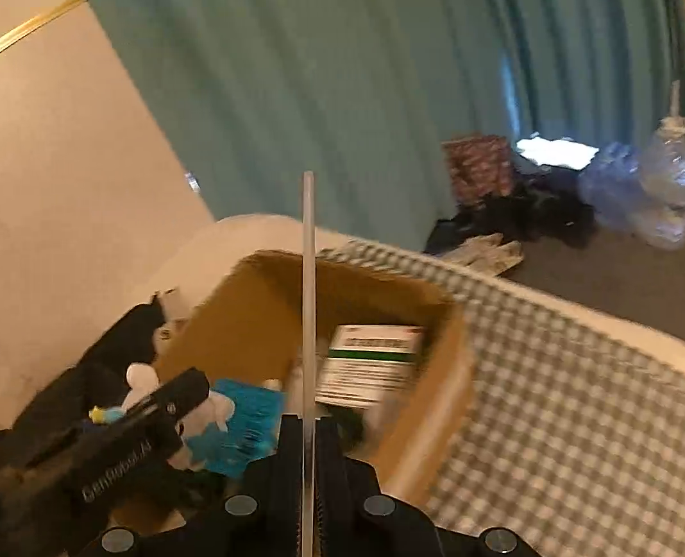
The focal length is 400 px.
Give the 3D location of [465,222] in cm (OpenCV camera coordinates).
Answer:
(45.4, -21.0, 140.6)

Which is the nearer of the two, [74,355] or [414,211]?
[74,355]

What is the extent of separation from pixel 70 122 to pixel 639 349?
2.734 feet

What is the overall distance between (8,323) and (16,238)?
0.156 m

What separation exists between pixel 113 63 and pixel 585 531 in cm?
87.0

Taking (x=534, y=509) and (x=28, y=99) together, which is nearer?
(x=534, y=509)

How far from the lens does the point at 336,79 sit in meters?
0.851

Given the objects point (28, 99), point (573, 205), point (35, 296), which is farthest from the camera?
point (573, 205)

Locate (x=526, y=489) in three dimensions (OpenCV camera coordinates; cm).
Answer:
(17.6, 18.7, 29.8)

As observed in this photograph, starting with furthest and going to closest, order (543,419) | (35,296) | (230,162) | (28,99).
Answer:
(230,162), (35,296), (28,99), (543,419)

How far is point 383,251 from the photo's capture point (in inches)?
22.42

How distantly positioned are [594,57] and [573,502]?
194.8cm

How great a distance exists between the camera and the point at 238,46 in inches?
27.80

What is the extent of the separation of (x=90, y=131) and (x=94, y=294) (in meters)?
0.292

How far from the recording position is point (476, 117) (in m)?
1.220

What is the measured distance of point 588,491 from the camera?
0.269m

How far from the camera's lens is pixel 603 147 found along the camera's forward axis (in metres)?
1.624

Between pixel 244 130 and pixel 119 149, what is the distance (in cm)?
28.8

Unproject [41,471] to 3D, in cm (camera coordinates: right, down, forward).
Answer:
(-13.0, 8.1, 11.9)

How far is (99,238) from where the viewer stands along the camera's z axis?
0.588m

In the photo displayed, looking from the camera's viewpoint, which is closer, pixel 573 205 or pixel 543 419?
pixel 543 419

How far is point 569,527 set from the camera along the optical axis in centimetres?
25.4

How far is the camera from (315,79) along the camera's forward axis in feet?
2.702
